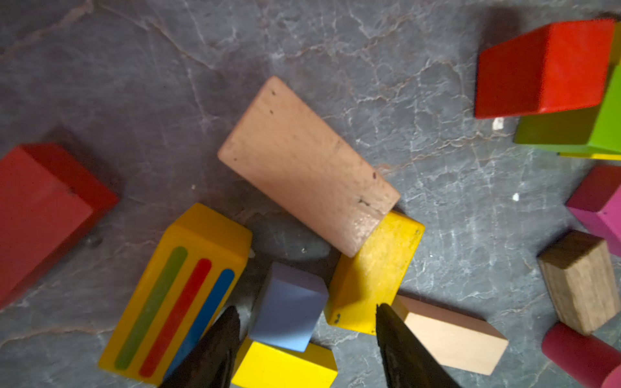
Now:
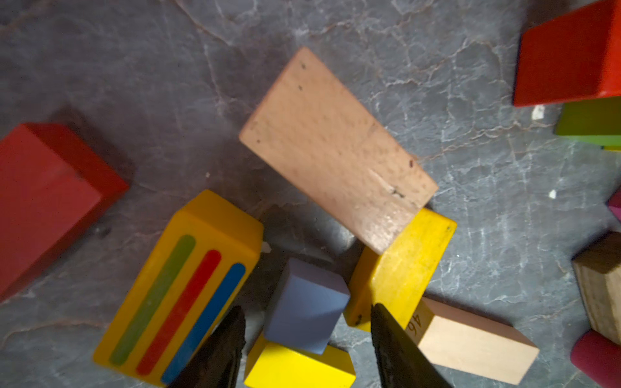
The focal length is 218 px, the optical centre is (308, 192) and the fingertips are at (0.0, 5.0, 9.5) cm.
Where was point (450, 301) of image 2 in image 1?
[426, 298]
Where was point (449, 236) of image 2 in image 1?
[418, 239]
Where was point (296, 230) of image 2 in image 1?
[278, 236]
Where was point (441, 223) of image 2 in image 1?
[410, 227]
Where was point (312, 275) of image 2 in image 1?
[292, 277]
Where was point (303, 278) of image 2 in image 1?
[285, 281]
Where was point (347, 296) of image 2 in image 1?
[326, 297]
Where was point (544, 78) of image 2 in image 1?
[497, 94]
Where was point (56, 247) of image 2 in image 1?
[49, 258]
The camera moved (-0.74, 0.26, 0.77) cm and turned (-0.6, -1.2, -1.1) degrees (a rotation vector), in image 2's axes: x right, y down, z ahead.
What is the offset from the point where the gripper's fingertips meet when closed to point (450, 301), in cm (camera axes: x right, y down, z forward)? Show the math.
Same point in image 1: (426, 298)
Lens distortion: small
With the camera's turn undone = (426, 298) rotated by (0.6, 1.2, 1.1) degrees = (429, 299)
Shift in x = 429 − 450 = -21 px
Pixels from centre = 429 − 308 = 121 px
Depth = (focal length × move right − pixels from centre × move ahead) ÷ shift = (218 × (-0.74) − 121 × 0.77) ÷ (-21) = (-161.32 − 93.17) ÷ (-21) = -254.49 ÷ (-21) = 12.1 cm
Right of the camera ≈ 7.9 cm
Down from the camera ≈ 5.7 cm
Offset = (right, down, depth) − fingertips = (7.9, 5.7, 12.1) − (0.0, 5.0, 9.5) = (7.9, 0.7, 2.6) cm
If I closed now, would that point be between the fingertips? no
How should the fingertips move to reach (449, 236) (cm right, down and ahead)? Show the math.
Same point in image 1: (418, 239)
Lens distortion: small
With the camera's turn undone = (418, 239) rotated by (0.6, 1.2, 1.1) degrees = (423, 239)
Shift in x = 423 − 449 = -26 px
Pixels from centre = 423 − 308 = 115 px
Depth = (focal length × move right − pixels from centre × move ahead) ÷ shift = (218 × (-0.74) − 115 × 0.77) ÷ (-26) = (-161.32 − 88.55) ÷ (-26) = -249.87 ÷ (-26) = 9.6 cm
Right of the camera = (x − centre x) × depth ÷ focal length = (449 − 308) × 9.6 ÷ 218 = 6.2 cm
Down from the camera = (y − centre y) × depth ÷ focal length = (236 − 192) × 9.6 ÷ 218 = 1.9 cm
Offset = (right, down, depth) − fingertips = (6.2, 1.9, 9.6) − (0.0, 5.0, 9.5) = (6.2, -3.1, 0.1) cm
If I closed now, would that point be between the fingertips? no
